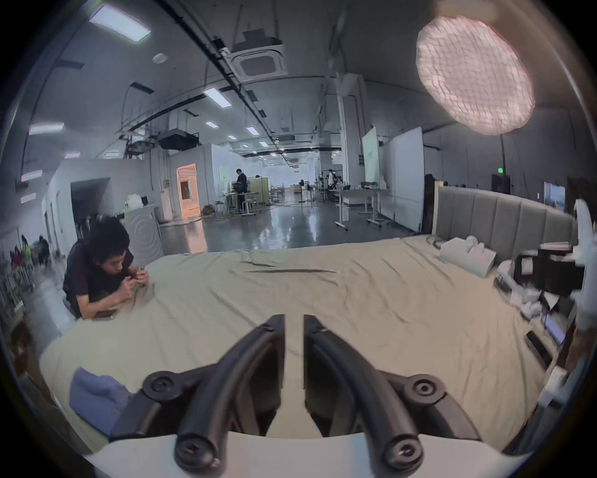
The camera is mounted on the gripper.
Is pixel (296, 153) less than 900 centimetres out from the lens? Yes.
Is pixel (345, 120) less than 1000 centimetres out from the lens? Yes.
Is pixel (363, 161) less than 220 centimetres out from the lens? No.
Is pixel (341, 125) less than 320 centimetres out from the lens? No.
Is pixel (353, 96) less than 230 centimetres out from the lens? No.
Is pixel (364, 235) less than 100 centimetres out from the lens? No.
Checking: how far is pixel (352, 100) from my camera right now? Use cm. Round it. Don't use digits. Four hundred seventy-five centimetres.
